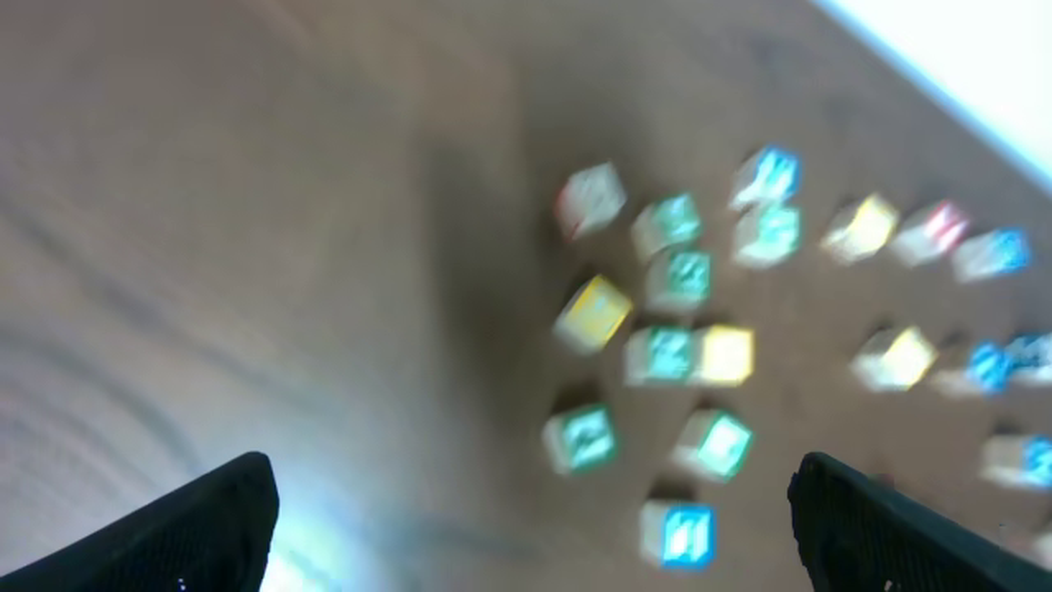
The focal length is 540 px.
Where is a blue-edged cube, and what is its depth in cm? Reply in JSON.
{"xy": [678, 525], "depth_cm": 31.2}
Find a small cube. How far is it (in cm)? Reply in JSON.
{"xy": [768, 175], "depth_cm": 38.3}
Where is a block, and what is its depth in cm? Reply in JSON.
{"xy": [594, 314], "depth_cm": 32.9}
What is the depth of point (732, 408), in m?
0.371
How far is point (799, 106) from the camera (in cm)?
44.5
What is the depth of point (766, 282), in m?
0.400
